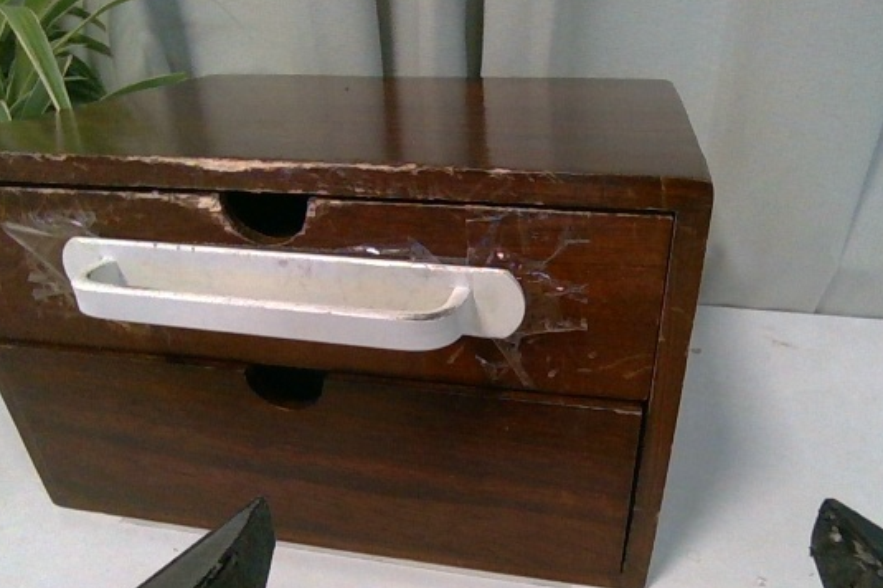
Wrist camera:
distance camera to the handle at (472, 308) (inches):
10.2
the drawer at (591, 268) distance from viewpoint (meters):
0.248
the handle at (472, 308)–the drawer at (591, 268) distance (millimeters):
49
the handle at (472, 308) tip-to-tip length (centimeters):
18.7
